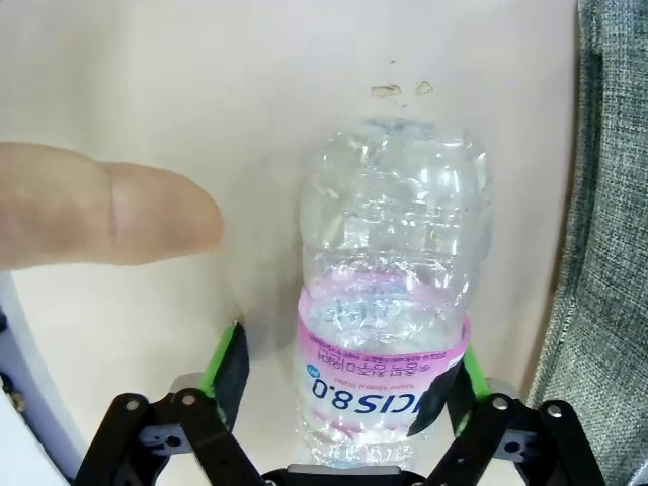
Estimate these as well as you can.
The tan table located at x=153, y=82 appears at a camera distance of 0.11 metres.
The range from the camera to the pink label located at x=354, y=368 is 0.10 metres.
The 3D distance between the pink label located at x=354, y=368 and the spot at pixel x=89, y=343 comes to 0.13 metres.
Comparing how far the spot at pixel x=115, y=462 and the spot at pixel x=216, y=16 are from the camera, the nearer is the spot at pixel x=115, y=462.
